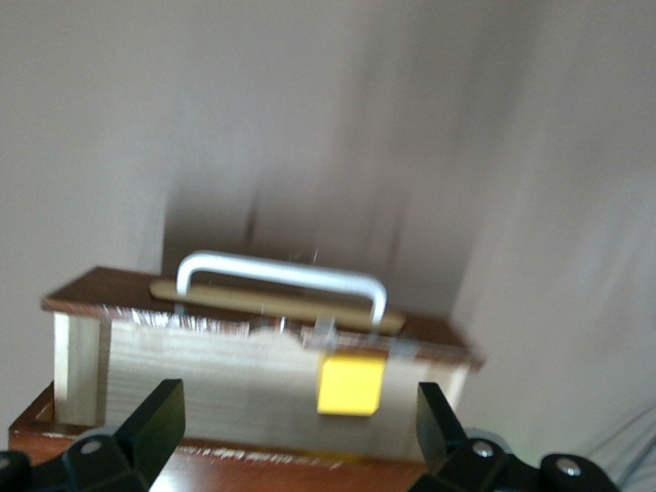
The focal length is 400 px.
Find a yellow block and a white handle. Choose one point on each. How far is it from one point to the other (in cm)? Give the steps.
Yellow block: pixel (350, 378), depth ≈ 35.2 cm
White handle: pixel (292, 274), depth ≈ 31.9 cm
Gap in the image plane ≈ 10.6 cm
Depth gap = 35.2 - 31.9 = 3.3 cm
Straight-line distance = sqrt(gap in the image plane^2 + depth gap^2) = sqrt(10.6^2 + 3.3^2) = 11.1 cm
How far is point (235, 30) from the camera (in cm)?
39.4
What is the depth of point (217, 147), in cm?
42.6
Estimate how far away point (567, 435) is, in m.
0.584
